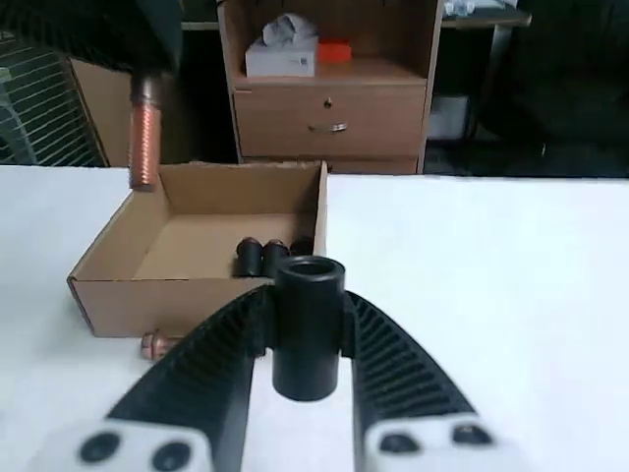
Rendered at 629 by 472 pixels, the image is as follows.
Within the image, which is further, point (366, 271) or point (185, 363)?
point (366, 271)

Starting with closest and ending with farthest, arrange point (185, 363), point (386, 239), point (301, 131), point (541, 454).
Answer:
point (185, 363) → point (541, 454) → point (386, 239) → point (301, 131)

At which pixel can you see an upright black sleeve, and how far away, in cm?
[310,328], 12.3 cm

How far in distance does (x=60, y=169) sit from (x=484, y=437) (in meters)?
0.507

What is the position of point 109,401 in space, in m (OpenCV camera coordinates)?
(-0.111, 0.094, 0.246)

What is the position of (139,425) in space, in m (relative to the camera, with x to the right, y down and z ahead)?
(-0.030, 0.034, 0.077)

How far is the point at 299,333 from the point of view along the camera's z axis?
124 millimetres

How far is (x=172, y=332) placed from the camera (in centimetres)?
28.0

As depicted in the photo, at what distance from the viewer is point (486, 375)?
0.795 ft

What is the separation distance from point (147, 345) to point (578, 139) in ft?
3.919

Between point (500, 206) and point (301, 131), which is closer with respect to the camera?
point (500, 206)

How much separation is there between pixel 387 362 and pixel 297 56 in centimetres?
96.9

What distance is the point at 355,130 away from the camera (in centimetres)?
97.7

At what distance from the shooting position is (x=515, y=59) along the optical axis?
1238mm

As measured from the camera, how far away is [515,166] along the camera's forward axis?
55.85 inches

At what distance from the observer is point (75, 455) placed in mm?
69

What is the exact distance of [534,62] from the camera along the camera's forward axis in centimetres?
123.2

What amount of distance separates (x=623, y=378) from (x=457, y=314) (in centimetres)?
9.0
